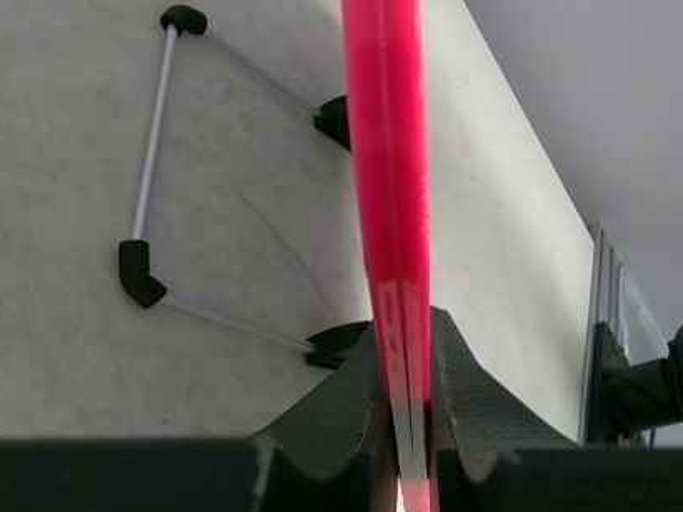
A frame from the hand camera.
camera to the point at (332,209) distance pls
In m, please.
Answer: 0.375 m
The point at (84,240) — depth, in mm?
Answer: 247 mm
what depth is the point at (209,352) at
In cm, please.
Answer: 27.2 cm
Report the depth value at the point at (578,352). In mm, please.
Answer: 623 mm
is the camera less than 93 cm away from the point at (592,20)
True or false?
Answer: true
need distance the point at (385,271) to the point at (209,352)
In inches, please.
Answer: 8.2 in
